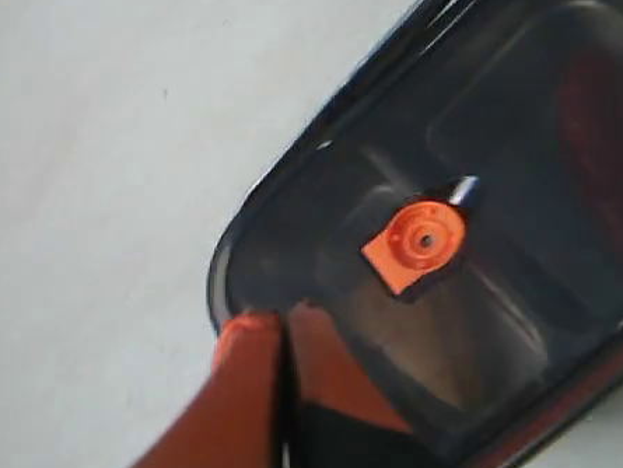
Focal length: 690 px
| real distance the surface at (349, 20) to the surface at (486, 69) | 10.3 cm. |
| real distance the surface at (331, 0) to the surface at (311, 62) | 3.8 cm. |
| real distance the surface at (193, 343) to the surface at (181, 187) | 9.8 cm. |
